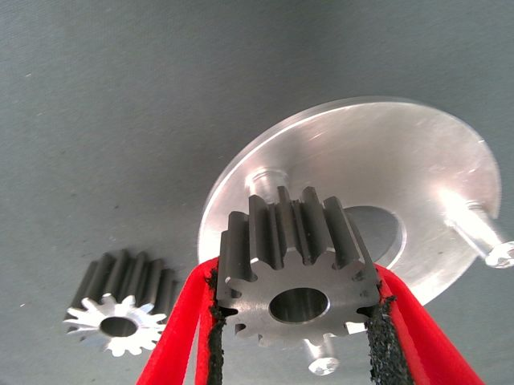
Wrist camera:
Prompt: If you numbered the disc and the grey toothed gear from left to right, which would get number 1: the disc or the grey toothed gear?
Response: the grey toothed gear

Prompt: Should a gripper that must stay clear of the disc avoid moving right from the grey toothed gear, as seen by the camera?
Response: yes

Prompt: If an editor dragged the two together until they overlapped, respecting occlusion by depth, which of the grey toothed gear or the disc would get covered?
Response: the disc

Prompt: If the two objects were slid sideways until they lined up along the camera's line of sight, which would block the other from view, the disc or the grey toothed gear?
Response: the grey toothed gear

